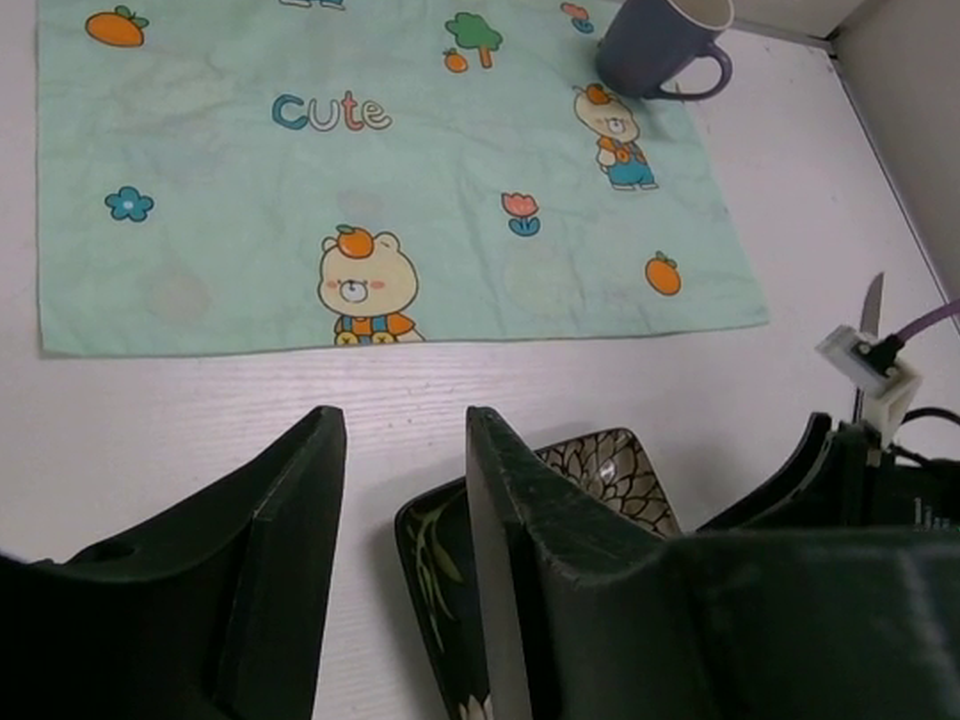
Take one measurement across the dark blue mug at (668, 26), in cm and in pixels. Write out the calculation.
Actual size ≈ 9.6 cm
Edge pixels: (611, 25), (725, 28)
Apparent size = sqrt((725 - 611)^2 + (28 - 25)^2) = 114 px
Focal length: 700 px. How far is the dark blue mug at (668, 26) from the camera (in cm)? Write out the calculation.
Depth = focal length * actual size / apparent size = 700 * 9.6 / 114 = 58.9 cm
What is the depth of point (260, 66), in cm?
49.5
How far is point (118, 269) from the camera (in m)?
0.402
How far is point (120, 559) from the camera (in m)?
0.069
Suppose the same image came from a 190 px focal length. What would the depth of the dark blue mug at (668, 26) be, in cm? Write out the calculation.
Depth = focal length * actual size / apparent size = 190 * 9.6 / 114 = 16.0 cm
